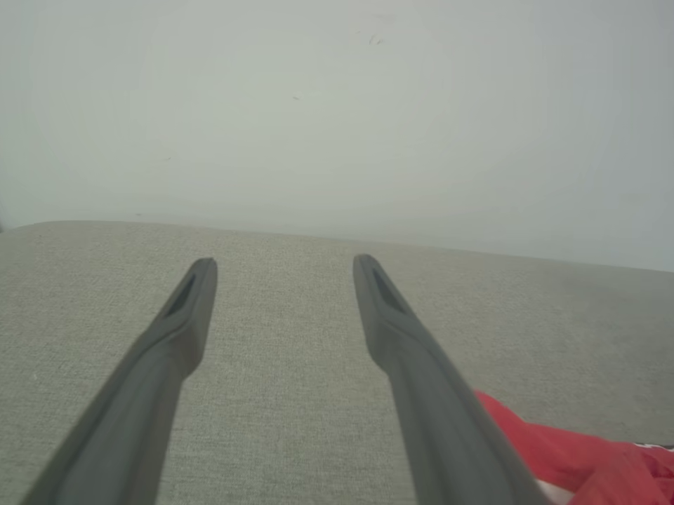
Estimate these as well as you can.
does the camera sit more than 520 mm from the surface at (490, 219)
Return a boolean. True
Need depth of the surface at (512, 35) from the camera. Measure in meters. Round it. From the lens, the surface at (512, 35) is about 0.52 m away.
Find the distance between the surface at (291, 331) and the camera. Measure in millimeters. Relative to the camera, the surface at (291, 331) sits at a depth of 298 mm.
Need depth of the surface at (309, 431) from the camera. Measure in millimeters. From the viewpoint of this photo, the surface at (309, 431) is 226 mm away.
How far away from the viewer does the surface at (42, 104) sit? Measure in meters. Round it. The surface at (42, 104) is at a depth of 0.49 m.
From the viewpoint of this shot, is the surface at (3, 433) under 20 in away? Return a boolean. True
